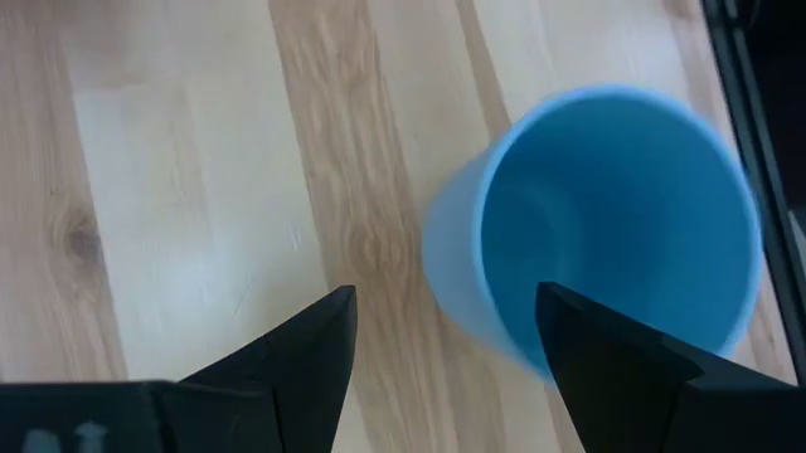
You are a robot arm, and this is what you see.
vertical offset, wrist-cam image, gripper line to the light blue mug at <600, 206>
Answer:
up 0.007 meters
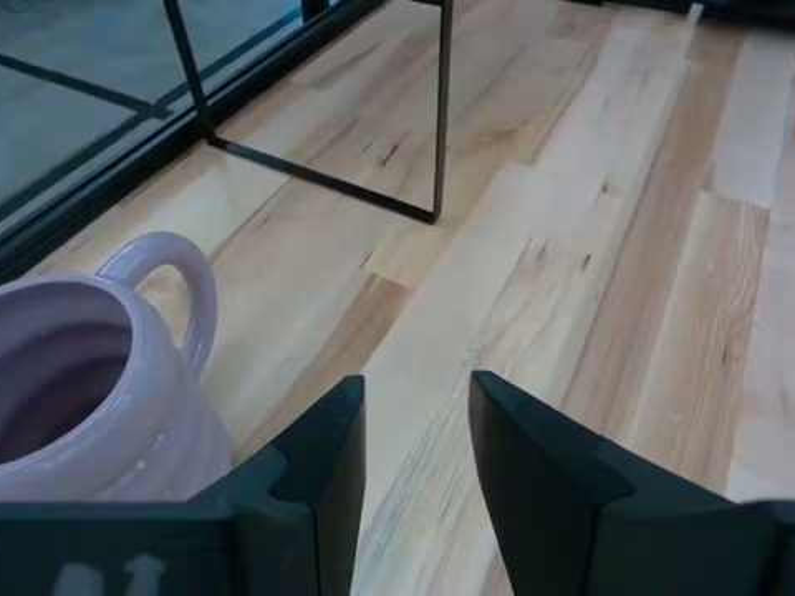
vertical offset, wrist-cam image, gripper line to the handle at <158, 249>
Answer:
up 0.001 meters
